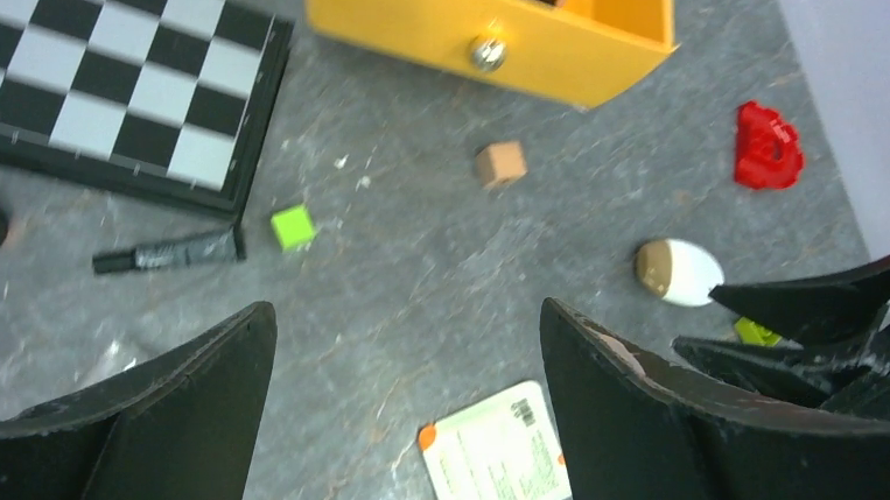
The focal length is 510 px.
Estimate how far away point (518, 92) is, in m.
0.479
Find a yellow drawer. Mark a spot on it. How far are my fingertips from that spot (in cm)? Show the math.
Where the fingertips would meet: at (406, 312), depth: about 14.9 cm
Yellow drawer: at (420, 14), depth: about 29.6 cm
Ahead = object depth - fingertip depth = 29.6 - 14.9 = 14.7 cm
Right of the fingertips: about 0.7 cm
Down from the fingertips: about -15.7 cm
Distance = sqrt(ahead^2 + right^2 + down^2) = sqrt(14.7^2 + 0.7^2 + (-15.7)^2) = 21.5 cm
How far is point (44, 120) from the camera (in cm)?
31.6
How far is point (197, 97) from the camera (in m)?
0.348
